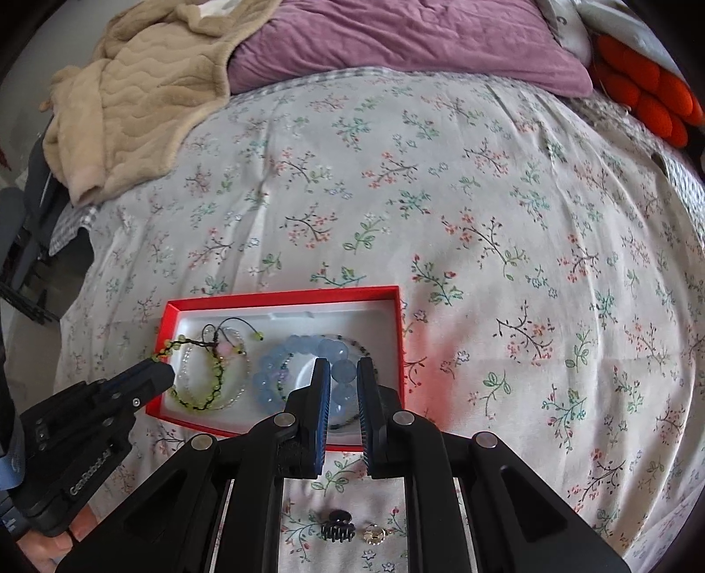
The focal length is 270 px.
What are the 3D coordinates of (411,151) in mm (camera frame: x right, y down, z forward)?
(74, -165, 267)

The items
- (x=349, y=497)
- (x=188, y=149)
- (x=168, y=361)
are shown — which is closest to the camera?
(x=349, y=497)

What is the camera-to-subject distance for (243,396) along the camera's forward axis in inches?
6.50

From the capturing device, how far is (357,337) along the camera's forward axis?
0.549 feet

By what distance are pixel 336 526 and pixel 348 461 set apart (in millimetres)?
53

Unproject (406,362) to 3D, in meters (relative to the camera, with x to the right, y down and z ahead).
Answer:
(0.046, 0.048, 0.195)

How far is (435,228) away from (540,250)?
10.3 centimetres

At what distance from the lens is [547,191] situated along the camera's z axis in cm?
21.7

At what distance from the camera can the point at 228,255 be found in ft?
0.854

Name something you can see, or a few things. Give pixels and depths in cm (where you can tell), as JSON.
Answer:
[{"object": "clear bead bracelet", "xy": [240, 392]}, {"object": "purple pillow", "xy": [396, 39]}, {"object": "orange plush", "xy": [648, 97]}, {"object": "green bead bracelet", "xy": [198, 399]}, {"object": "red box", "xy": [167, 326], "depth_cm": 18.2}, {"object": "pale blue bead bracelet", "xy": [273, 375]}]

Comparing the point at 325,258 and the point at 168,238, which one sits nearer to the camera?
the point at 325,258

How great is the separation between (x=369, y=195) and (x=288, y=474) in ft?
0.820

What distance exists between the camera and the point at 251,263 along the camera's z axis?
0.829 ft

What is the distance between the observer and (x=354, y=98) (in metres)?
0.295

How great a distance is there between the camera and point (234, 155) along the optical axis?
31.2cm

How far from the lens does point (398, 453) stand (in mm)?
68

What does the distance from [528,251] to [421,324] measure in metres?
0.124

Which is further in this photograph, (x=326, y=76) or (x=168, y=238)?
(x=326, y=76)
